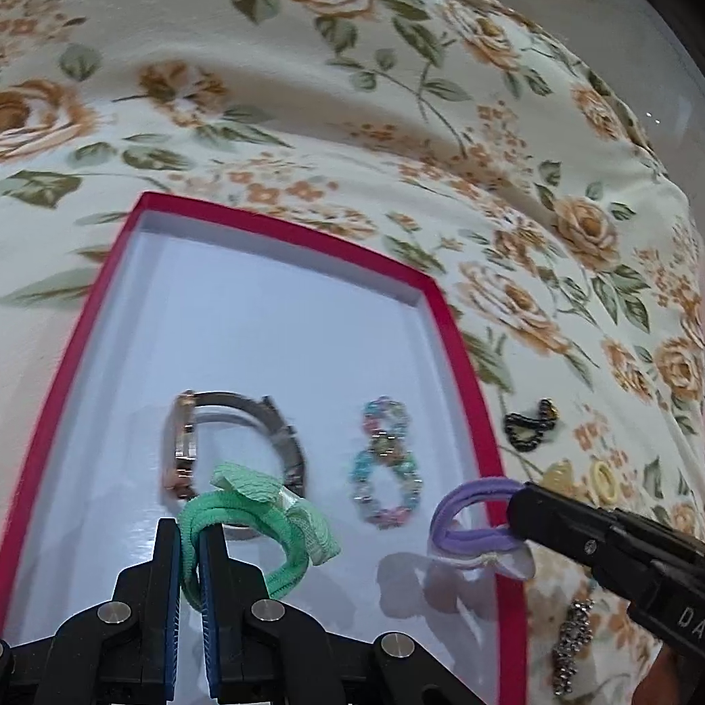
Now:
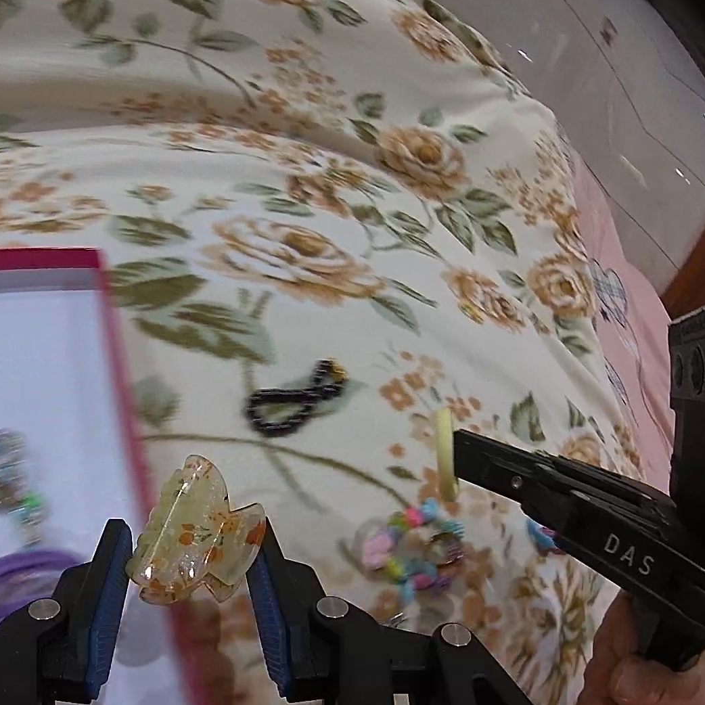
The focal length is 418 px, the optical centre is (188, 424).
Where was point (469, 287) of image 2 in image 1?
[618, 357]
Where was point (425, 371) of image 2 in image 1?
[598, 423]
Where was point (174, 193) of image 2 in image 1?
[419, 226]
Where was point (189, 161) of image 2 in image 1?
[423, 198]
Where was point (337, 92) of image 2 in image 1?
[527, 156]
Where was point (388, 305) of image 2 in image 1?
[574, 363]
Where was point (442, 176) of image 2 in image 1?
[598, 249]
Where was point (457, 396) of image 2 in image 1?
[615, 448]
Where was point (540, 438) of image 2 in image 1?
[660, 496]
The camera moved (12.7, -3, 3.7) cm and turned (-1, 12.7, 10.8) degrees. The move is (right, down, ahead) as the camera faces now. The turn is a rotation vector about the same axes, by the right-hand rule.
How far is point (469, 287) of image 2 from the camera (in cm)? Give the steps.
Match in image 1: (618, 357)
Lens distortion: too large to triangulate
Depth ≈ 39.2 cm
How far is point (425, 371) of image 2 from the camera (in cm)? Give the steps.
Match in image 1: (598, 423)
Lens distortion: too large to triangulate
Depth ≈ 27.9 cm
